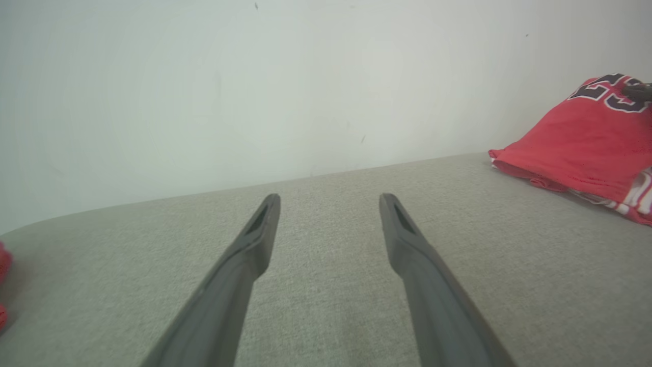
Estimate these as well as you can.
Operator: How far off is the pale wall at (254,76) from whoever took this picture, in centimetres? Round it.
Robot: About 44 centimetres from the camera.
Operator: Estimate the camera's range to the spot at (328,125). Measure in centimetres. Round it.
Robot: 51 centimetres.
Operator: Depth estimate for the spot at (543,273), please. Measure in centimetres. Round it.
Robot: 19 centimetres, roughly.
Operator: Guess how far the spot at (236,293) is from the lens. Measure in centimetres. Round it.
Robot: Approximately 7 centimetres.
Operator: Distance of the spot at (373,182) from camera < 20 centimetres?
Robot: nope
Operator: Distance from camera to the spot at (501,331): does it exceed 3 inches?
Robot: yep
